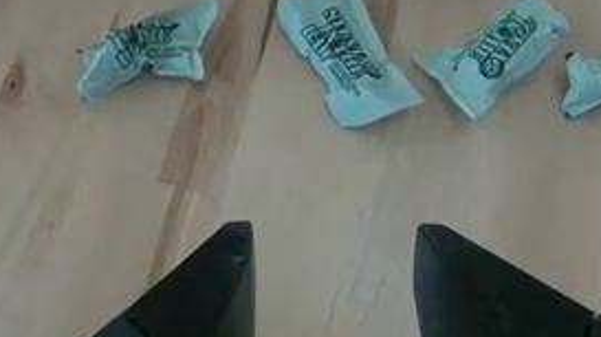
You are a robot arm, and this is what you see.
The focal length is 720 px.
How far is it from the spot at pixel (84, 84) over to the spot at pixel (436, 122), in mm? Roughly is fine. Number only. 124
How far is it from the spot at pixel (353, 203) over to the spot at pixel (461, 82), in mm? Roughly is fine. Number only. 57
How far is it from the spot at pixel (265, 183) over to the spot at pixel (130, 102), in mm? Roughly is fine. Number only. 56
At what distance from the camera does the spot at pixel (436, 122) appear, in mm? Roughly is fine. Number only. 255
